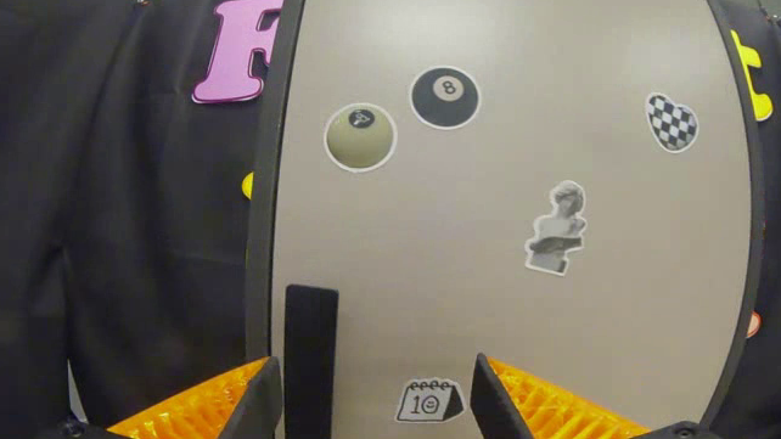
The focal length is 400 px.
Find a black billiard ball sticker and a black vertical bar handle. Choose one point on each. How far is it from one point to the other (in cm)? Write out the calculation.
Black billiard ball sticker: at (445, 95), depth ≈ 24.3 cm
Black vertical bar handle: at (310, 302), depth ≈ 23.5 cm
Offset across the image ≈ 17.0 cm
Depth offset = 24.3 - 23.5 = 0.8 cm
Straight-line distance = √(offset across the image² + depth offset²) = √(17.0² + 0.8²) = 17.0 cm
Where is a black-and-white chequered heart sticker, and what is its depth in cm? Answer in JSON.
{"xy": [673, 119], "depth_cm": 22.6}
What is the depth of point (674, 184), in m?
0.223
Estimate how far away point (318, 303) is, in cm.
23.4
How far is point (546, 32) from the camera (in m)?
0.240
